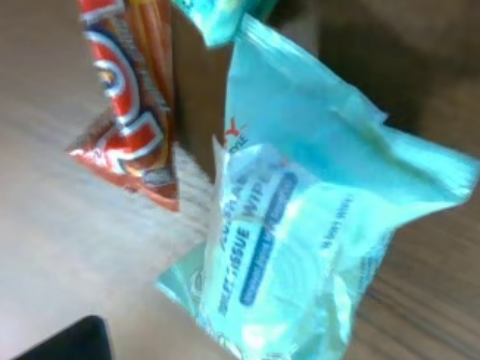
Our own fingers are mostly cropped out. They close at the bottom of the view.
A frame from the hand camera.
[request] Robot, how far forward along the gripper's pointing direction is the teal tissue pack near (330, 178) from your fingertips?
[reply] 38 mm
